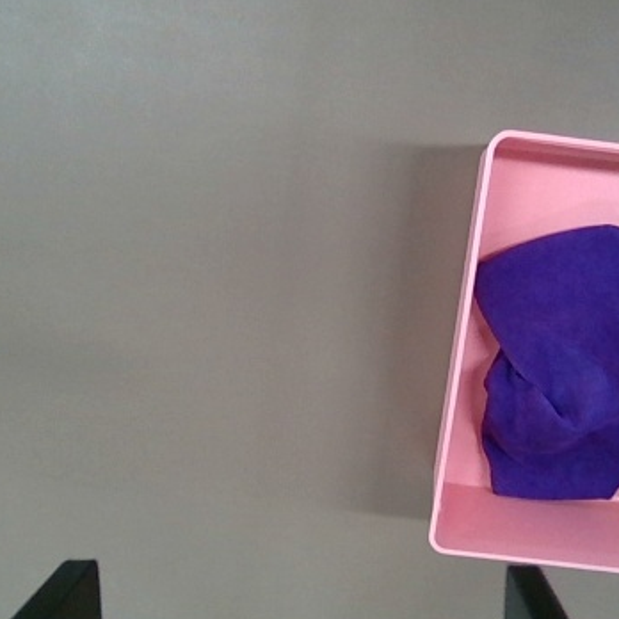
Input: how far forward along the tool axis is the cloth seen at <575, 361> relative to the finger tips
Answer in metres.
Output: 0.390 metres
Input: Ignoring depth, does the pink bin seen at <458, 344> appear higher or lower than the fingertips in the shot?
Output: higher
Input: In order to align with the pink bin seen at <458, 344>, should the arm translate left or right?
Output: right
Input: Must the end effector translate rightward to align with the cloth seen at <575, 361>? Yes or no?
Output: yes
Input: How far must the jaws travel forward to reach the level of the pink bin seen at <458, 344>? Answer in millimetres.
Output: 358 millimetres
